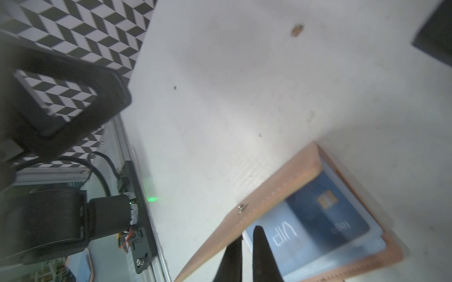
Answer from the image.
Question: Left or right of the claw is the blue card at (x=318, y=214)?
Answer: Right.

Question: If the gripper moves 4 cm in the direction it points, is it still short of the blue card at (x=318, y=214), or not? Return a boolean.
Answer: False

